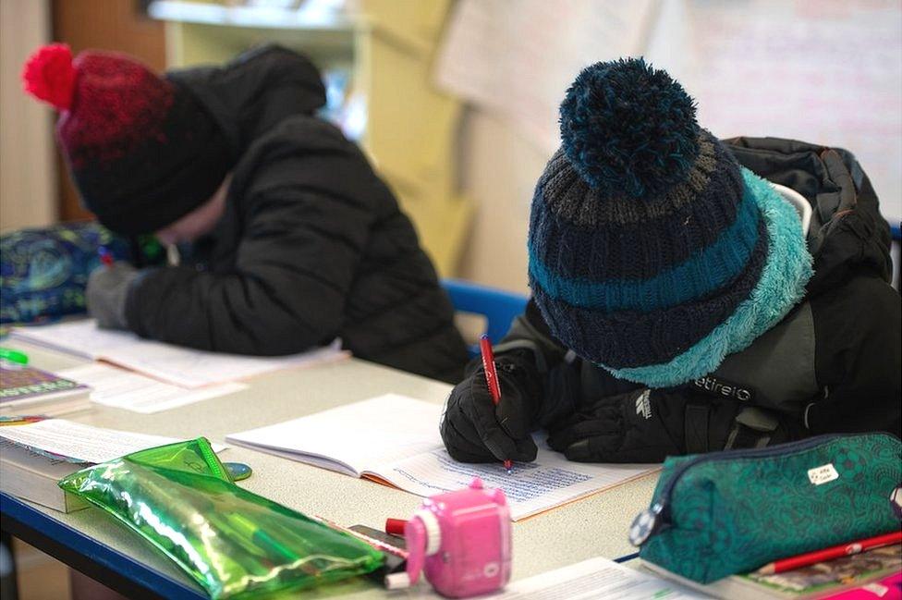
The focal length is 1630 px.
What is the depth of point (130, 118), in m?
1.898
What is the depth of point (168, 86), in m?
1.950
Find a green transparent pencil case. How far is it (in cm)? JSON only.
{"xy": [220, 523], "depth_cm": 118.5}
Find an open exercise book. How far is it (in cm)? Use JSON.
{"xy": [425, 457], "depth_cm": 144.5}
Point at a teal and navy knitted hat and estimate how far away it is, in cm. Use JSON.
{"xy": [656, 234], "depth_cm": 125.0}
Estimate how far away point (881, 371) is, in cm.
131.6
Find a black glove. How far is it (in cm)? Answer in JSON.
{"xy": [666, 427], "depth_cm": 141.6}
